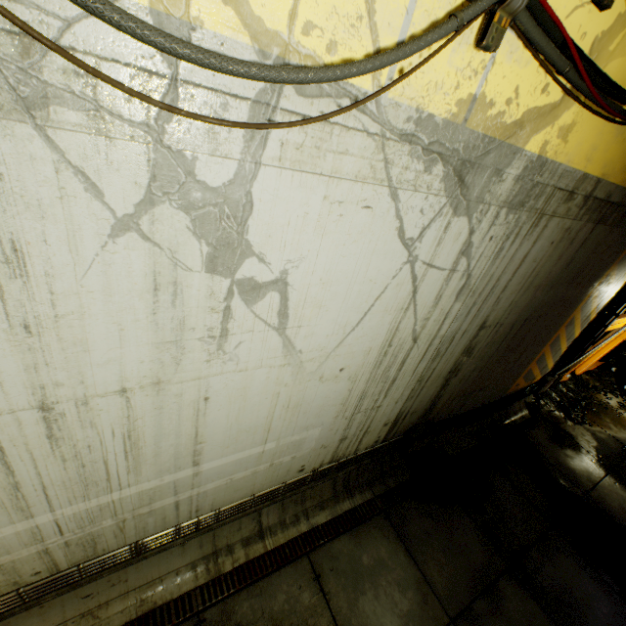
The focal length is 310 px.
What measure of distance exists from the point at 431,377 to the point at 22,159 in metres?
4.70

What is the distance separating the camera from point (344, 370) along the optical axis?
3.36 metres

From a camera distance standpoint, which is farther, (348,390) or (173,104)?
(348,390)

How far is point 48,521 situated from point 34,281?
228 cm

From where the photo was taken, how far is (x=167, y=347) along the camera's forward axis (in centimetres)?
213

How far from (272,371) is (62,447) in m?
1.58

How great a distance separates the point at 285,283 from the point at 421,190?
126 centimetres

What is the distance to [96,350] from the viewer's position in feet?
6.24

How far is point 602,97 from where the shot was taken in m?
2.64

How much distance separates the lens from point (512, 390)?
24.1 ft

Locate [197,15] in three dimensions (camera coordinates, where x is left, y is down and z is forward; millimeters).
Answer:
(470, -1208, 1270)

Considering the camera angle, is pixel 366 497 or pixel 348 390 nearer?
pixel 348 390

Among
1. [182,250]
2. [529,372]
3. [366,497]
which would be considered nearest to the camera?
[182,250]

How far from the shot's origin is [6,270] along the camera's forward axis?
1462mm

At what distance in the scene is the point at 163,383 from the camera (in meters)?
2.30

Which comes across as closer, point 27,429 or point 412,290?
point 27,429

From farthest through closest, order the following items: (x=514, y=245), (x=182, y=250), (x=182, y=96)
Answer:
1. (x=514, y=245)
2. (x=182, y=250)
3. (x=182, y=96)

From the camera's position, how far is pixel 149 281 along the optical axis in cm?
181

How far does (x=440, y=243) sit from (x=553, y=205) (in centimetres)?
164

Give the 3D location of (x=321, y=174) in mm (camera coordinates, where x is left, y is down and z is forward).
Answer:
(-51, -852, 1927)

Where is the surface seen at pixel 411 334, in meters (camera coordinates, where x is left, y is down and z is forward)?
(-1.13, 0.24, 3.59)

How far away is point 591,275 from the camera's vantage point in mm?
5297

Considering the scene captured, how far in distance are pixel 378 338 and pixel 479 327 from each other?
196 centimetres
